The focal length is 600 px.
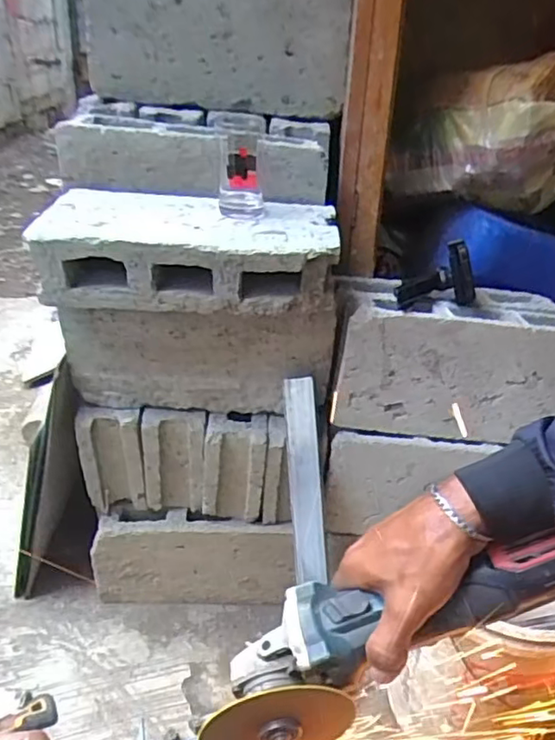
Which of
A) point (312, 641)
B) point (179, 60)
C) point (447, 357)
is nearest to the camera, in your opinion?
point (312, 641)

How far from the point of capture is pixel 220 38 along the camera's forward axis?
98.1 cm

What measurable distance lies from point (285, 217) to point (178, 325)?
0.219 meters

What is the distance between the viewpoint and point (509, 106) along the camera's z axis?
0.951 m

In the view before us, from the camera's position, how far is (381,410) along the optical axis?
3.014ft

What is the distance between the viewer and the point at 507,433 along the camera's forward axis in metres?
0.919

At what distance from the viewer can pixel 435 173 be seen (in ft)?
3.483

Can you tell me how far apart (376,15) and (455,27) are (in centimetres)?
31.3

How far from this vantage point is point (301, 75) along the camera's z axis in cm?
102.1

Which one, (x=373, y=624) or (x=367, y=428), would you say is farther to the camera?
(x=367, y=428)

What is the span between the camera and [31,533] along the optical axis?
1068mm

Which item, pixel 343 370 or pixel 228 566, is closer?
pixel 343 370

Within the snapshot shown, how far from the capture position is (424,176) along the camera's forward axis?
3.504ft

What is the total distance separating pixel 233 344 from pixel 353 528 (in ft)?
1.222

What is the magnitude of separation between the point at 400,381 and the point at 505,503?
54.6 cm

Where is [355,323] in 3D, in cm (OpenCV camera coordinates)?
(11.2, -6.4, 85.9)

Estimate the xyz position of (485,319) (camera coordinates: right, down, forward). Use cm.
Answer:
(30.7, -7.2, 87.5)

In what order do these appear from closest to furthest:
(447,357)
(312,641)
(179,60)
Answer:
(312,641), (447,357), (179,60)

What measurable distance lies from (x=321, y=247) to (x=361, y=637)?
0.546m

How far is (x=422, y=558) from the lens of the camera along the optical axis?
1.179 feet

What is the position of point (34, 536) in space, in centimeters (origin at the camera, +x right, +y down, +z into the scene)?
(-42.1, 29.4, 106.8)

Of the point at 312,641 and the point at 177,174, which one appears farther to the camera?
the point at 177,174

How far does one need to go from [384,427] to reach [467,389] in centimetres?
14.0
